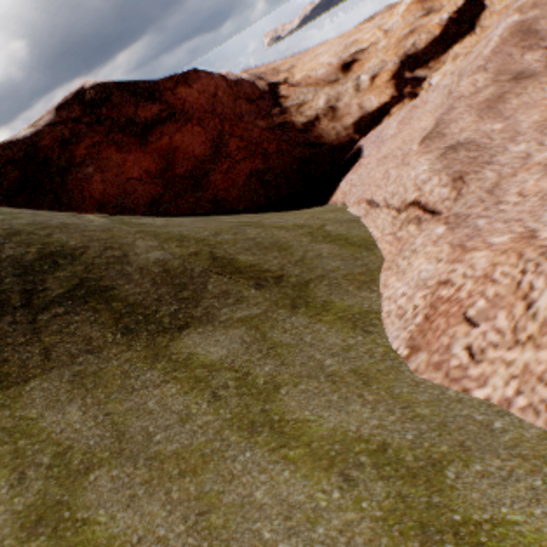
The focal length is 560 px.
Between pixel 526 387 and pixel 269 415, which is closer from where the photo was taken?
pixel 526 387

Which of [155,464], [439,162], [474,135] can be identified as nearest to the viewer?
[155,464]

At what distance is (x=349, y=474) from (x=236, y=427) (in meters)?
1.97

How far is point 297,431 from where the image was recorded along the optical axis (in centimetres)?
756

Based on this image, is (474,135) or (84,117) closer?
(474,135)

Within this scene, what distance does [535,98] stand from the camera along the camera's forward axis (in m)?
16.6

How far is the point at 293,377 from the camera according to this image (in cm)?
904

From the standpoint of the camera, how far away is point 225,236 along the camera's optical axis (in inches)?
624

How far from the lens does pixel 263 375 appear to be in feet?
30.2

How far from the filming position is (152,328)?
36.0 ft

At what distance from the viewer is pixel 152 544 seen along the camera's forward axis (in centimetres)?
563

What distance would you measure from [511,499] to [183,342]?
252 inches

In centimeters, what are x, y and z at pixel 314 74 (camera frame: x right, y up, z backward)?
(247, 1423, -4387)

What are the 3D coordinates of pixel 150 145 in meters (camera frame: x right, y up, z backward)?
(-6.01, 5.98, -26.74)

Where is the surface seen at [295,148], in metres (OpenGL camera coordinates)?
(0.81, 6.23, -30.34)

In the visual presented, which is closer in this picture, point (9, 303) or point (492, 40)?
point (9, 303)

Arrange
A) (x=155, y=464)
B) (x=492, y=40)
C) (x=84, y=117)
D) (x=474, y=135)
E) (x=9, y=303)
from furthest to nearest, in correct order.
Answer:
1. (x=84, y=117)
2. (x=492, y=40)
3. (x=474, y=135)
4. (x=9, y=303)
5. (x=155, y=464)

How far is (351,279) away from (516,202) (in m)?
3.35

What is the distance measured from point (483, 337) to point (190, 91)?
24.1 m

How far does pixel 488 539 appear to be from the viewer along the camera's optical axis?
202 inches

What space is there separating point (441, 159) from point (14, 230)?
10904 mm

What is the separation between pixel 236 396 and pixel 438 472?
3393 mm

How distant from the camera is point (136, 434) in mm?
7864
